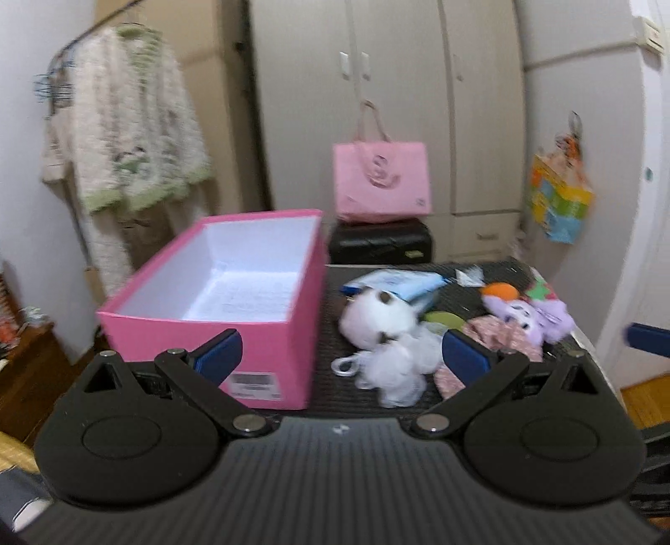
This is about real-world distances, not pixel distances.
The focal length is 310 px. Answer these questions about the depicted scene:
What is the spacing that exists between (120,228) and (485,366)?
40.82 inches

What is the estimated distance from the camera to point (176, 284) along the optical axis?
39.8 cm

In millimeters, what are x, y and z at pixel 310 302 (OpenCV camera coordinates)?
(-31, 48, 351)

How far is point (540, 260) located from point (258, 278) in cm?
110.4

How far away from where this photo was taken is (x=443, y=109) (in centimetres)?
101.3

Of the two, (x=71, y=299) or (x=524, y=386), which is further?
(x=71, y=299)

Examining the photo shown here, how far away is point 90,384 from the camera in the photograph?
0.210 ft

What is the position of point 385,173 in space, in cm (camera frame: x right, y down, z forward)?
(15.4, -28.4, 100.5)

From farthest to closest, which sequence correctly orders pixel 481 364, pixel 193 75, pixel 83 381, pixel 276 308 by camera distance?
1. pixel 193 75
2. pixel 276 308
3. pixel 481 364
4. pixel 83 381

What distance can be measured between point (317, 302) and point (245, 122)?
1.103 metres

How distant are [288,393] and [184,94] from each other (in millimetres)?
1116

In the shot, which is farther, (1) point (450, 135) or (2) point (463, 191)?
(2) point (463, 191)

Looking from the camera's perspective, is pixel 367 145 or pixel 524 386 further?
pixel 367 145

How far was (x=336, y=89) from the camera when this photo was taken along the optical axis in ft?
3.211

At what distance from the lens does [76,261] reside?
1.082 meters

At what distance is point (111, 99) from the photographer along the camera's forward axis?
64.4 centimetres

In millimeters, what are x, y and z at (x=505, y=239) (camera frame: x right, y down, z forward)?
(742, -89, 1250)

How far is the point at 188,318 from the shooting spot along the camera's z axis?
410mm

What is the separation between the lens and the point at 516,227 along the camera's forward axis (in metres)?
1.227

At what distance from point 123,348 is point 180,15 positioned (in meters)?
1.358

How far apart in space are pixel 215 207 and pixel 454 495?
1.364m

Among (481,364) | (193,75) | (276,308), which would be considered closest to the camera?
(481,364)

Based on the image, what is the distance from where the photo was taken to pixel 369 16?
2.829 feet
